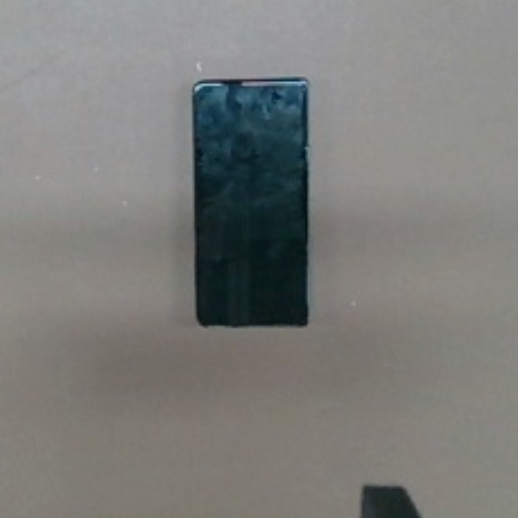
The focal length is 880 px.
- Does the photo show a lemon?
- nope
